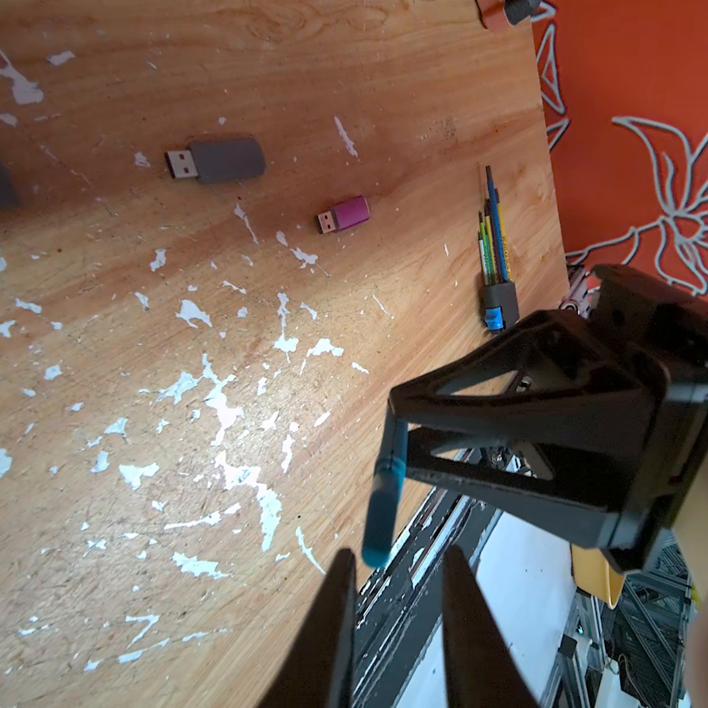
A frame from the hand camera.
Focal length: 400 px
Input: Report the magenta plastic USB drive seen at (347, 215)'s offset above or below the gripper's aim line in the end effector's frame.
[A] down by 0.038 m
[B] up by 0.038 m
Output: B
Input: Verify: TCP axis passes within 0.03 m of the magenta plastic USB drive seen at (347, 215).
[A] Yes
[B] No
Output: B
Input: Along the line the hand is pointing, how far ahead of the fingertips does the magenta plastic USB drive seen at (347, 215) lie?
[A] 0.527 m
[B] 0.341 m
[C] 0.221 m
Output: C
